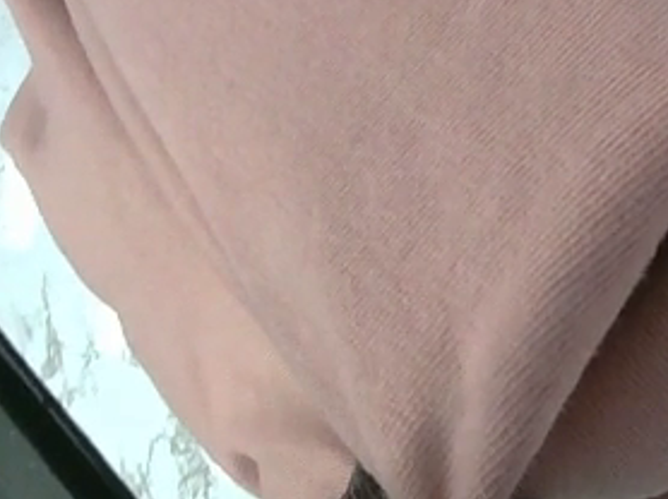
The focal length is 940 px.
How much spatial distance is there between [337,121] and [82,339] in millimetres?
314

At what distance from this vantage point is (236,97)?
0.135m

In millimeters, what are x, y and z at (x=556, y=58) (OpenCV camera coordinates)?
(24, -20, 99)

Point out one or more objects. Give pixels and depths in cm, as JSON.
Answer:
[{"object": "pink fabric", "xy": [421, 99], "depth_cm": 11.1}]

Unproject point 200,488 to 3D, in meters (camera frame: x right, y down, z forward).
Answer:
(-0.051, 0.093, 0.367)

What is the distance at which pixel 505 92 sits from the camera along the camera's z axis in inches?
4.03

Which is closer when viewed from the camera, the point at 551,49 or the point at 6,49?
the point at 551,49

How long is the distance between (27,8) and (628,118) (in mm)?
168

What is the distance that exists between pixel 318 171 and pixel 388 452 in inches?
1.51

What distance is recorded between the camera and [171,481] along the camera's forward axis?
382 millimetres

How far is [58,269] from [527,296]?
0.347 m

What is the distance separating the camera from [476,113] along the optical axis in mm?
104

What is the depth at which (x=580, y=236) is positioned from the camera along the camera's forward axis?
0.295 feet

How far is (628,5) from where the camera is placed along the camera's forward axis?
0.094 metres

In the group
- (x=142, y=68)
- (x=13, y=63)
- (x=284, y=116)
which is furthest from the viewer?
(x=13, y=63)

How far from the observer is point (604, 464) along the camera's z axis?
105 millimetres

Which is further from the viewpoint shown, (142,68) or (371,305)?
(142,68)

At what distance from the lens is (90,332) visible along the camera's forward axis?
0.404 metres
